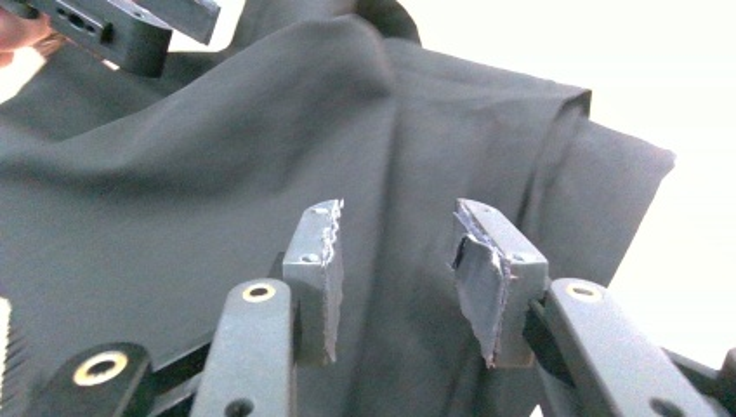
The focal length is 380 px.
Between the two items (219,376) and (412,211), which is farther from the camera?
(412,211)

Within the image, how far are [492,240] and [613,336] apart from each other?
3.0 centimetres

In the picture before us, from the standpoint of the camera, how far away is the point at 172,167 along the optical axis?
0.20 metres

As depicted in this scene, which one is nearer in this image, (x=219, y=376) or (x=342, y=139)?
(x=219, y=376)

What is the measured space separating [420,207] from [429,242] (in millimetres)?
18

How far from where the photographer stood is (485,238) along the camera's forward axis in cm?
8.5

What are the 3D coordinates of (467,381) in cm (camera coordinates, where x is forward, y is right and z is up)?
(12.6, 3.4, -5.8)

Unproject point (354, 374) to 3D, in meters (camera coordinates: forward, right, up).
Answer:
(0.135, -0.004, -0.060)

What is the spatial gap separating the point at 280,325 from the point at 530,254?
50 millimetres

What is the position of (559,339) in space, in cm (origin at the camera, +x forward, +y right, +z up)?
(6.2, 3.2, -2.2)

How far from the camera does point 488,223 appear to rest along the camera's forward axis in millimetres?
90

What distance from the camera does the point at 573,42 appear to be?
9.41 inches

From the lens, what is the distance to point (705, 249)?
0.15 m

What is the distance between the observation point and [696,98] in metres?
0.20

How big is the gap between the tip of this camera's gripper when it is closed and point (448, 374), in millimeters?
57

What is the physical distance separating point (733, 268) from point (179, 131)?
251 mm

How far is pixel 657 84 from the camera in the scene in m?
0.21

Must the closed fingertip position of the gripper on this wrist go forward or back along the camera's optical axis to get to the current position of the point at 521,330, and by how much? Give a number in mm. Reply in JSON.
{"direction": "back", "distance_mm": 36}

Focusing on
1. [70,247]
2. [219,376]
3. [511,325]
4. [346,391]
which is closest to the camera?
[219,376]

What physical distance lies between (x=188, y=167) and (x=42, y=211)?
0.278 feet

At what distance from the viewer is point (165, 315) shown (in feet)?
0.57

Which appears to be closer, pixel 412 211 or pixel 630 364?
pixel 630 364

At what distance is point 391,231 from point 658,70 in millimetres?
183

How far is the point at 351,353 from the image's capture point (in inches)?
5.45

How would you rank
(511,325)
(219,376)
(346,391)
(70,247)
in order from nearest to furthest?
(219,376) → (511,325) → (346,391) → (70,247)

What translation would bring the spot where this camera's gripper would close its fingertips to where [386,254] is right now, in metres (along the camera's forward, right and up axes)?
(0.053, -0.001, -0.014)

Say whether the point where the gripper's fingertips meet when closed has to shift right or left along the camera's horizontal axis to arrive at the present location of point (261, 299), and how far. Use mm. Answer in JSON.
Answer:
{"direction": "left", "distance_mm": 28}
